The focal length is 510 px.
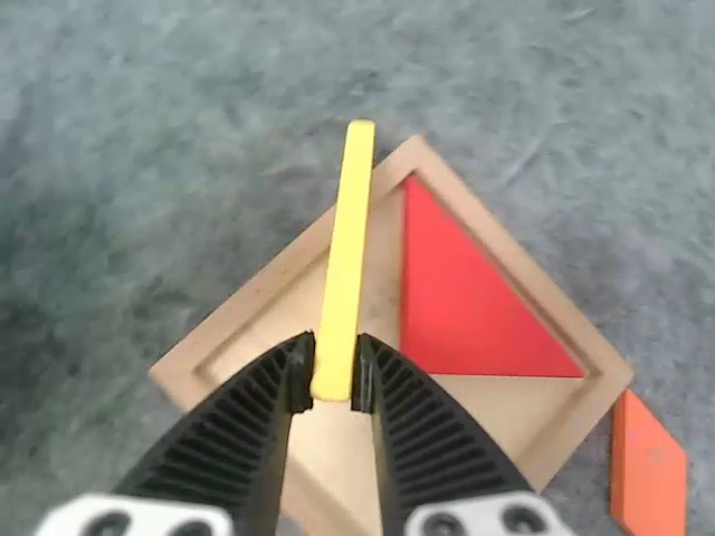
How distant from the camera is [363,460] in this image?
0.564 ft

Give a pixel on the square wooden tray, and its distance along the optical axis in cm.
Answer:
[218, 355], 16.7 cm

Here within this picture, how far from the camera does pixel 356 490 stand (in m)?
0.17

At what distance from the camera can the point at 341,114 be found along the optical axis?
0.18 m

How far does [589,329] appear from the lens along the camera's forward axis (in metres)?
0.19

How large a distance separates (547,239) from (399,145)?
0.220 ft

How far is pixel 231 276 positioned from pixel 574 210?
0.433ft

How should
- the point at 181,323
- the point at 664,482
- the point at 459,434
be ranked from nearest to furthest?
the point at 459,434, the point at 181,323, the point at 664,482

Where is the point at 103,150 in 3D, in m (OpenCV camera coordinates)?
(-0.083, -0.038, 0.171)

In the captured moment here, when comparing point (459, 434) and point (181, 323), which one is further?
point (181, 323)

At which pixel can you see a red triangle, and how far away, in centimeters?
(469,293), 17.7 centimeters

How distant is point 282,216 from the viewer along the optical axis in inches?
7.00

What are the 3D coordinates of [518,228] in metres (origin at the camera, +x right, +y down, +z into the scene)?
(0.063, -0.013, 0.192)

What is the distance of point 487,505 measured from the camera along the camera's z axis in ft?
0.25

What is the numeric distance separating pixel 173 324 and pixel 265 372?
0.235 feet

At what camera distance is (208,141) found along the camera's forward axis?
178 millimetres

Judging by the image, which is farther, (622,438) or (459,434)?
(622,438)

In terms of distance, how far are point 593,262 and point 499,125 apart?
0.210 ft

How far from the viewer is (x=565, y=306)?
19.0 centimetres
